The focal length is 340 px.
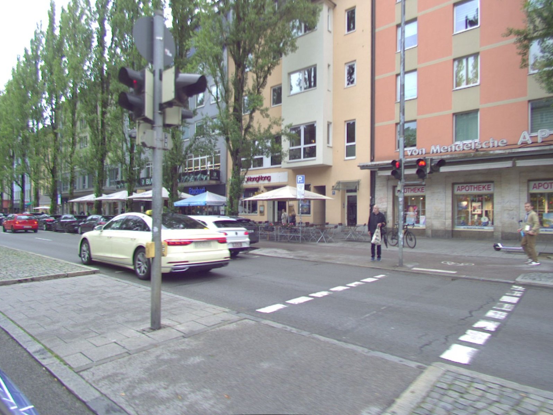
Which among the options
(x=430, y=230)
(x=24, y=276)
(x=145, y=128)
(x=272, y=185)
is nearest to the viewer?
(x=145, y=128)

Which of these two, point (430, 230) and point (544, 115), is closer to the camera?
point (544, 115)

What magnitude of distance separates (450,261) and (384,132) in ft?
39.0

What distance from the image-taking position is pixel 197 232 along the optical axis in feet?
23.0

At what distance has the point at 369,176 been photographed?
21837 mm

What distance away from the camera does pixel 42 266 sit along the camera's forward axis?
857 cm

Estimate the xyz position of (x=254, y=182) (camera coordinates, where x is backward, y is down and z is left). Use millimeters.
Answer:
(-28538, -1994, 1819)

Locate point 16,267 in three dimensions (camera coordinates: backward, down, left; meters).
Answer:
(-8.29, 1.42, 6.31)

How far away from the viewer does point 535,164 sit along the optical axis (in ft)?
49.6

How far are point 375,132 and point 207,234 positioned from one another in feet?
56.4

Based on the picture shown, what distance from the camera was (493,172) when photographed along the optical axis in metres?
17.4

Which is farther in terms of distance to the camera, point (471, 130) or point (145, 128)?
point (471, 130)

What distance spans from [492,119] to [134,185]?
27.8 meters

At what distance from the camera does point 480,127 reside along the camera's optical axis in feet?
57.8

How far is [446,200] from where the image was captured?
1882cm

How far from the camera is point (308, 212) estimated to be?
25.2m

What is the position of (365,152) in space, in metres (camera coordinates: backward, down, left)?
(-22.05, -3.39, -5.64)

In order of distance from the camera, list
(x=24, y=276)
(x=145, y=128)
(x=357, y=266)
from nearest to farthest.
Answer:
(x=145, y=128) < (x=24, y=276) < (x=357, y=266)

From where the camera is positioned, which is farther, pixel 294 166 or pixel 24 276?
pixel 294 166

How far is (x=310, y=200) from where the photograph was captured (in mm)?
21743

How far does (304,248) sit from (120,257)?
8726 millimetres

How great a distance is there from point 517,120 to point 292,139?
37.7 feet

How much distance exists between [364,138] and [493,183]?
765 centimetres
